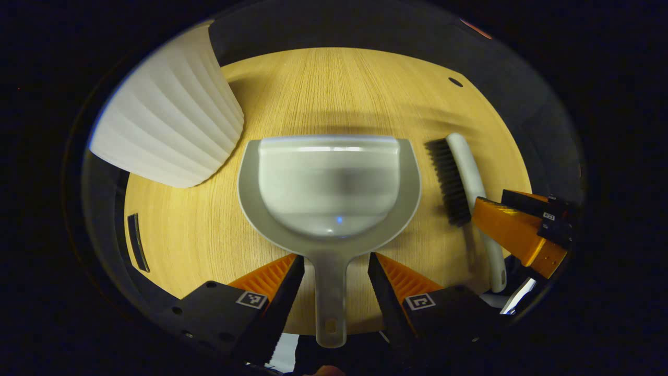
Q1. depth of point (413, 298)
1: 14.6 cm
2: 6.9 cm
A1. 2

